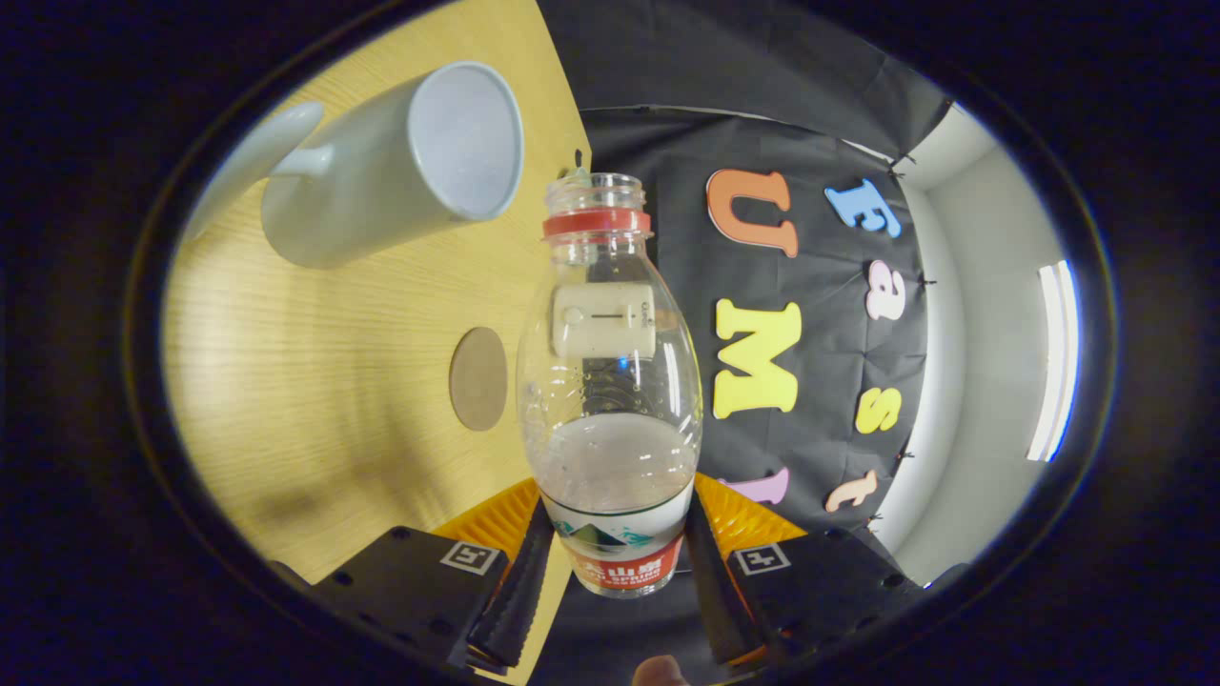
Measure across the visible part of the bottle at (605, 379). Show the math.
Actual size ~ 5.6 cm
Opposite edges: (519, 384), (699, 374)
Size in pixels = sqrt((699 - 519)**2 + (384 - 374)**2) = 180 px
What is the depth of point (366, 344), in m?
0.140
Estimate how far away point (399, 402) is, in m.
0.164
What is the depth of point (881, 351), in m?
0.849
